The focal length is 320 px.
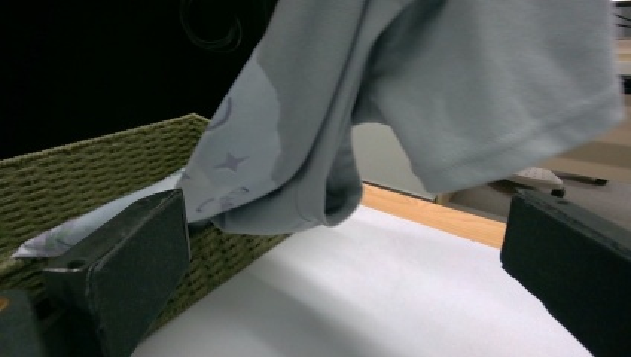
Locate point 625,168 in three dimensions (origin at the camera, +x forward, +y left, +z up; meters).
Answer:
(1.072, -1.037, 0.031)

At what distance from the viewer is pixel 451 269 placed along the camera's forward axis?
346 mm

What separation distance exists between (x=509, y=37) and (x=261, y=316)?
0.29 m

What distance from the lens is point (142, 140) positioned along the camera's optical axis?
19.41 inches

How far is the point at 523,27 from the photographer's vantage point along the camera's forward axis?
13.9cm

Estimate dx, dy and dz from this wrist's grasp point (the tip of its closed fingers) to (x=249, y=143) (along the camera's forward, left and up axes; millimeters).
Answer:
(41, 40, 23)

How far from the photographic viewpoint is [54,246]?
0.20 meters

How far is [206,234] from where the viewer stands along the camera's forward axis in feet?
1.02

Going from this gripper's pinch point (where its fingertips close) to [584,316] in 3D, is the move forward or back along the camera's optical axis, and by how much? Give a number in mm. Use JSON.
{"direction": "back", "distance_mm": 44}

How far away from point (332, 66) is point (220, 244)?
240 mm

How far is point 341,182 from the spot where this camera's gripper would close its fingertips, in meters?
0.11

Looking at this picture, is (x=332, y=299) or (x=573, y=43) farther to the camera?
(x=332, y=299)

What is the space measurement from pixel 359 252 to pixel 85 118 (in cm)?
112.5

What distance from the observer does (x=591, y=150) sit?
1.11m

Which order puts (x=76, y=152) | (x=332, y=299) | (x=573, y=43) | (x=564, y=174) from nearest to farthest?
1. (x=573, y=43)
2. (x=332, y=299)
3. (x=76, y=152)
4. (x=564, y=174)

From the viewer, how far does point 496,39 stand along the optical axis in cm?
14.2

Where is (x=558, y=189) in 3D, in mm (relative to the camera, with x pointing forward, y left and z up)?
(1570, -1194, -57)

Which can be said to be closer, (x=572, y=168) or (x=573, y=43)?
(x=573, y=43)

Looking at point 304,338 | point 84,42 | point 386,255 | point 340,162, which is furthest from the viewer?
point 84,42

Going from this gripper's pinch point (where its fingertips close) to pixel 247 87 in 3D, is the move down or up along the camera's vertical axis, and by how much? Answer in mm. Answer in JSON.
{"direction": "up", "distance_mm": 47}

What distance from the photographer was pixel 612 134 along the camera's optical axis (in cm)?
105.9

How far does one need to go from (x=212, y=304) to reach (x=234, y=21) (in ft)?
4.50

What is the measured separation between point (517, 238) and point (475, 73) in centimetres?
9.2

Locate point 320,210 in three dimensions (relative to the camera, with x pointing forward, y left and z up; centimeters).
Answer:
(19.8, -0.4, -2.0)

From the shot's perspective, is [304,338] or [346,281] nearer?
[304,338]

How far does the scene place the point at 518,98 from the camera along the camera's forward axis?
143 millimetres

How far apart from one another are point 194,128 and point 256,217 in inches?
15.05
